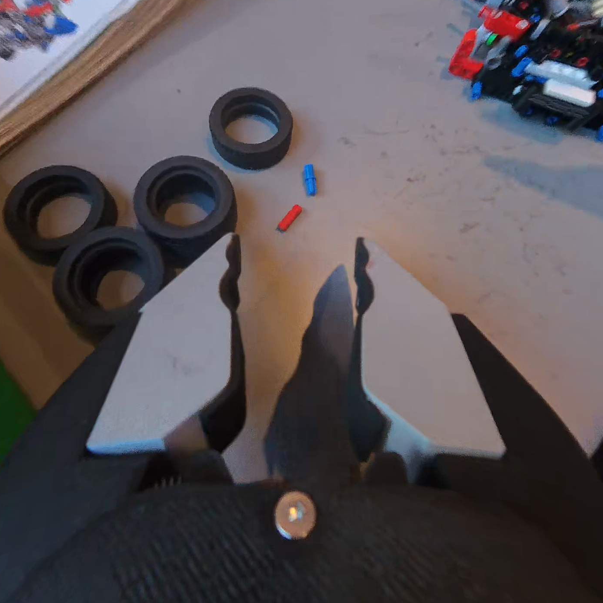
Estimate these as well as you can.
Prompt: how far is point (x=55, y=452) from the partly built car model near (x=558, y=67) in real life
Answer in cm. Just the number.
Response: 27.8

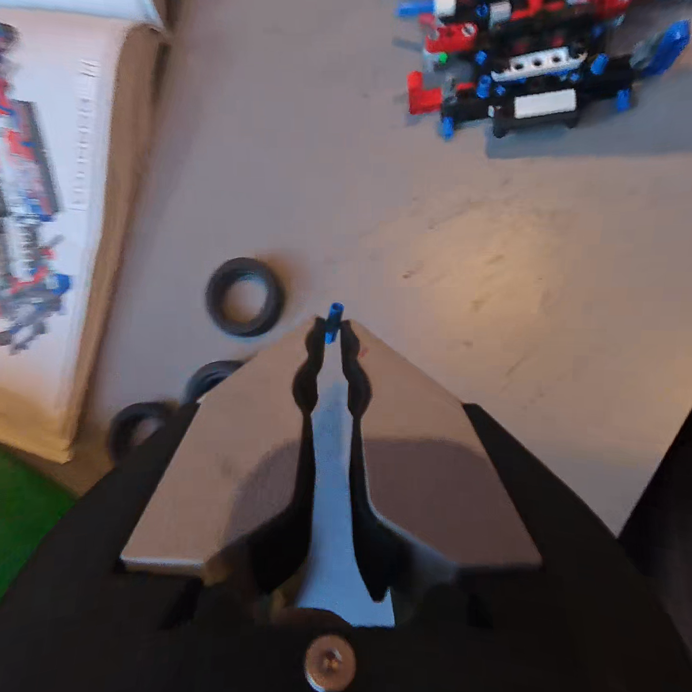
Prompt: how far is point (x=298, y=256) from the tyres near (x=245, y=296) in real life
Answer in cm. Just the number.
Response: 3.8

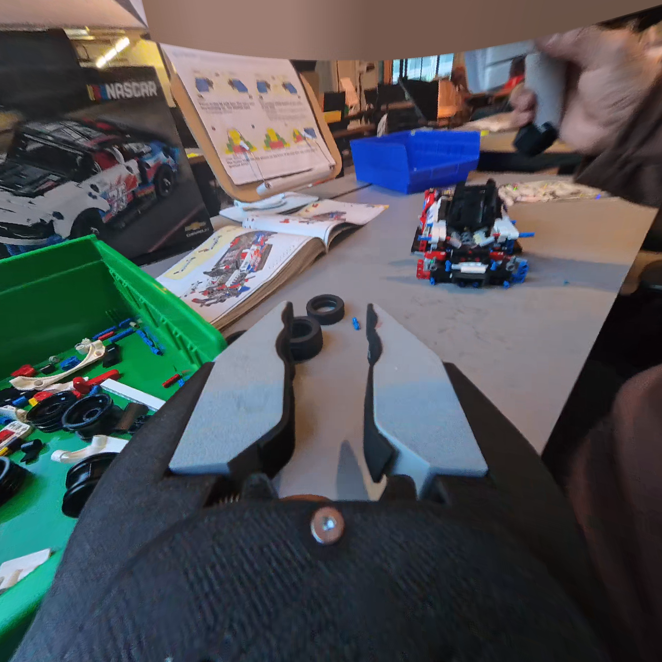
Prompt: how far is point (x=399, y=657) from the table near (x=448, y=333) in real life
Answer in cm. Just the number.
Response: 26.0

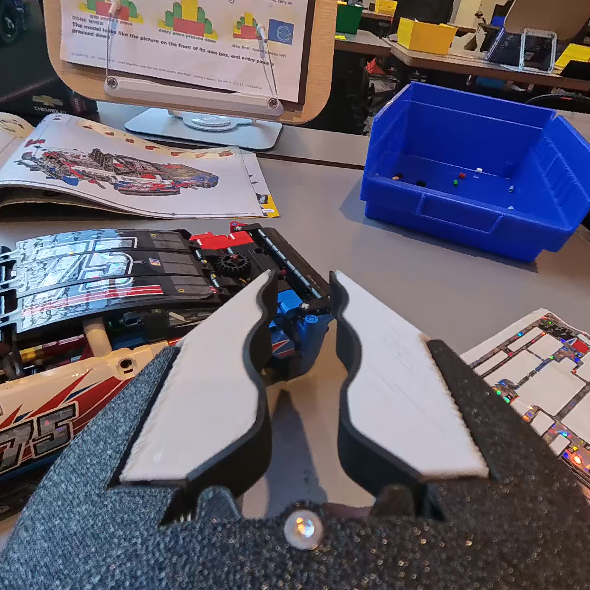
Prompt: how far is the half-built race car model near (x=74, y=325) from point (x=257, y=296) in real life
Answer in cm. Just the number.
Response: 9.5

